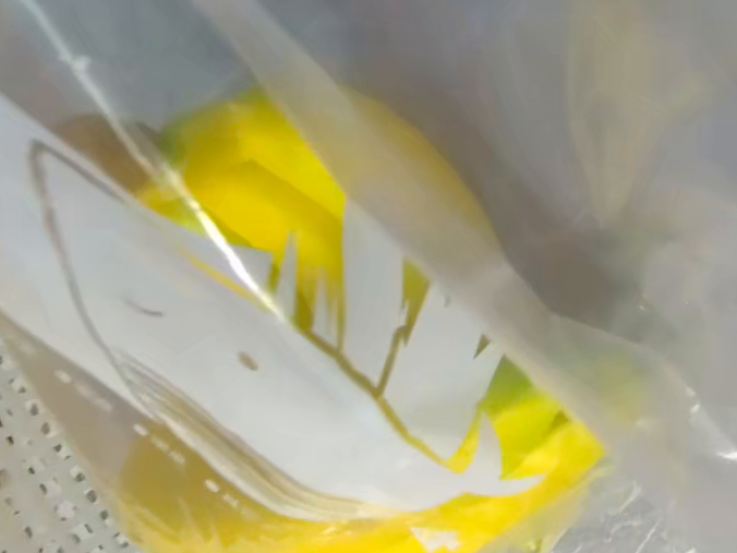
**Need depth of the spot at pixel column 572, row 36 from the camera. No need to be exact. Answer in a sentence.**
Along the camera's viewing axis, the spot at pixel column 572, row 36 is 218 millimetres out.

**How far does the spot at pixel column 499, row 25 lie from the point of view of this shot? No need to be exact. Answer in a sentence.**
The camera is separated from the spot at pixel column 499, row 25 by 232 millimetres.

**At what distance from the camera does the spot at pixel column 636, row 185 appear? No need to be exact. Answer in a sentence.**
The range from the camera to the spot at pixel column 636, row 185 is 217 millimetres.

**Work out how far the spot at pixel column 731, row 187 is from the camera's viewpoint. No need to be exact. Answer in a sentence.**
The spot at pixel column 731, row 187 is at a depth of 198 millimetres.

**From where the camera sits, does the spot at pixel column 509, row 113 lie nearer than the spot at pixel column 471, row 519? Write 1 for yes and 0 for no.**
0

